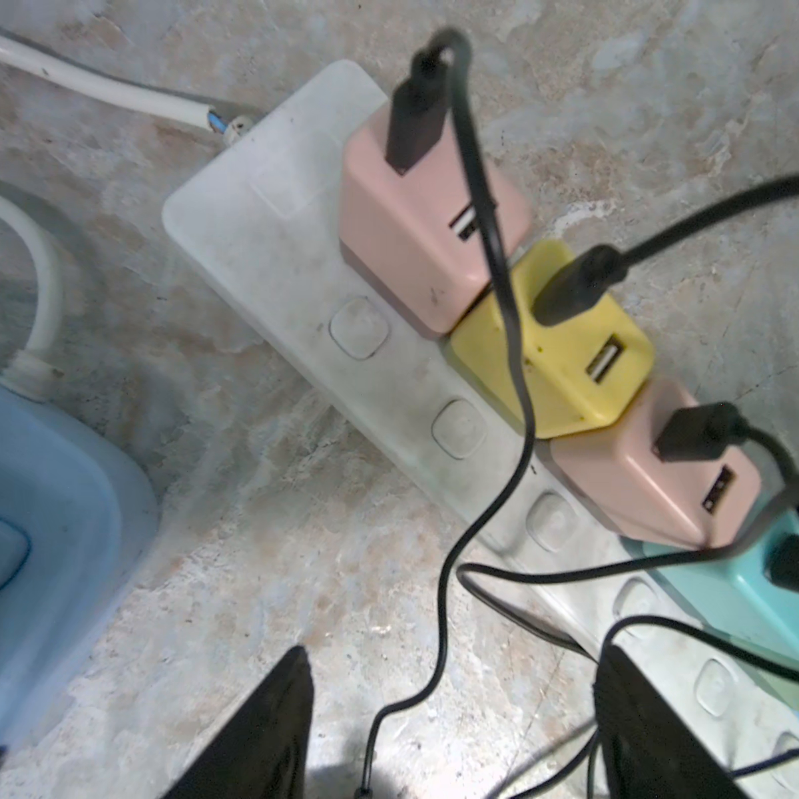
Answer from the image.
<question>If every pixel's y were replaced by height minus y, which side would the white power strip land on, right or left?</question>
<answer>left</answer>
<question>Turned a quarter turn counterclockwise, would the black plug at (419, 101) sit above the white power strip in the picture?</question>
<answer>yes</answer>
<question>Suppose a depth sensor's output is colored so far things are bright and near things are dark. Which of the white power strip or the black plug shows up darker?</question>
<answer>the black plug</answer>
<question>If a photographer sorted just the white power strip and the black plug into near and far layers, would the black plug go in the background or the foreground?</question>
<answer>the foreground</answer>
